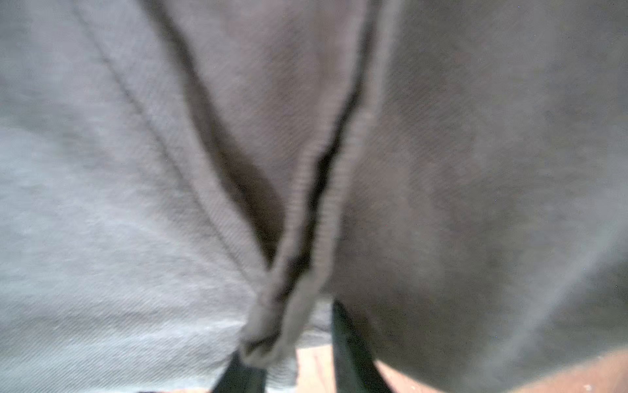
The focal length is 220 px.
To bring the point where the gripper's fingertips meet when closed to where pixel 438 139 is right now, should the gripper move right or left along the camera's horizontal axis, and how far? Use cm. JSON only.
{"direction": "right", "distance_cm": 4.7}

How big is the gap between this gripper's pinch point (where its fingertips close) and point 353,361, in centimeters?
2.9

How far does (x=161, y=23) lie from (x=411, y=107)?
0.263 feet

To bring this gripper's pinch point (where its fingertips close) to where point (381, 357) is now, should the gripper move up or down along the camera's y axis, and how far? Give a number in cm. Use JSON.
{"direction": "down", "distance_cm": 1.9}

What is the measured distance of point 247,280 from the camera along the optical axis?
0.092 meters

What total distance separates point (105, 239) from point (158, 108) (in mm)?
51

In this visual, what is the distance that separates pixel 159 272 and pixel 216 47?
3.16 inches

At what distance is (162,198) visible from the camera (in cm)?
7.5

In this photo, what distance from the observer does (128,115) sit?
6.8 cm

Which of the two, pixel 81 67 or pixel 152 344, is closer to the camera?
pixel 81 67

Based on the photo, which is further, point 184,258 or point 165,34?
point 184,258

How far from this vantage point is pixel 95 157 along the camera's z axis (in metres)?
0.069

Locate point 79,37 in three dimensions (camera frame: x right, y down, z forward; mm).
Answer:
(-63, -41, 61)

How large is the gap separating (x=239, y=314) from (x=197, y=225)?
4.4 centimetres

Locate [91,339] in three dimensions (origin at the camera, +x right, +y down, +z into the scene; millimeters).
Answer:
(-89, 55, 90)

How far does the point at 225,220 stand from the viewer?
8.1cm

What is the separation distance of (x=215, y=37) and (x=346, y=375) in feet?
0.355

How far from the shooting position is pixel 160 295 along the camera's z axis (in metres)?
0.091

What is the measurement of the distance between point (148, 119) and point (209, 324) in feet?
0.271

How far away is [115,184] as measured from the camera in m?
0.071

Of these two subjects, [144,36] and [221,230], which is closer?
[144,36]

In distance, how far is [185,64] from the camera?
6.5cm

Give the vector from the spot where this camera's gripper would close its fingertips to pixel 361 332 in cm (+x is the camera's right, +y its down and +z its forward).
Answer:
(2.4, 0.7, 0.4)

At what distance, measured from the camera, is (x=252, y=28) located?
2.58 inches

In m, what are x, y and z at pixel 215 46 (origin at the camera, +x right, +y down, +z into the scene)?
(-0.027, -0.041, 0.065)
